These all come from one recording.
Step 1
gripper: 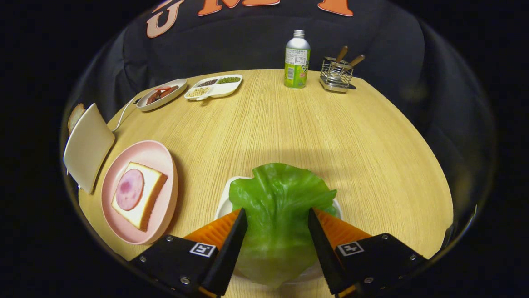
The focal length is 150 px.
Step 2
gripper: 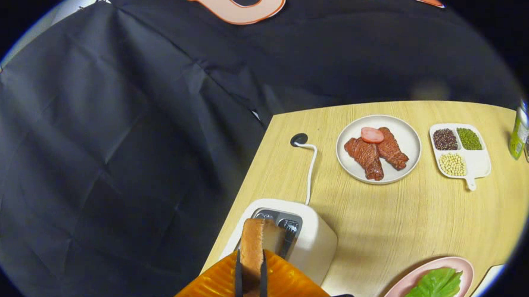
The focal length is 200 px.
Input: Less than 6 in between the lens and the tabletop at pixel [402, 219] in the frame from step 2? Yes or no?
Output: no
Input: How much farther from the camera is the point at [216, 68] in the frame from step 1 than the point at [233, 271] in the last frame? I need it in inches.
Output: 20.3 in
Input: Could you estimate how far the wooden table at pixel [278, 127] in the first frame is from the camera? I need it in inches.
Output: 10.4 in
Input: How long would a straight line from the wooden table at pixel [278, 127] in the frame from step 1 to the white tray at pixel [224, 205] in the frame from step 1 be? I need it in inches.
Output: 6.9 in
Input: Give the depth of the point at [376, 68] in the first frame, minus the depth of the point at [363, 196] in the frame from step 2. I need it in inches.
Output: 3.3 in
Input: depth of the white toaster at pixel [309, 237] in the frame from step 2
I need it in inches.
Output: 8.1 in
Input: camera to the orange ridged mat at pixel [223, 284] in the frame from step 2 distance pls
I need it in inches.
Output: 3.2 in
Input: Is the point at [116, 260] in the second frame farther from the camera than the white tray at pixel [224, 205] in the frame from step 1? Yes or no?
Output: yes
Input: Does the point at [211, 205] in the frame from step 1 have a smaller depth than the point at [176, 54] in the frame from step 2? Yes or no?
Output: yes
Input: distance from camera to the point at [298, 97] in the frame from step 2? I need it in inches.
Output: 33.8 in
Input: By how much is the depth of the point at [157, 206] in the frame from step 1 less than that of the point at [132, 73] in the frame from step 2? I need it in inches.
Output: 18.2 in
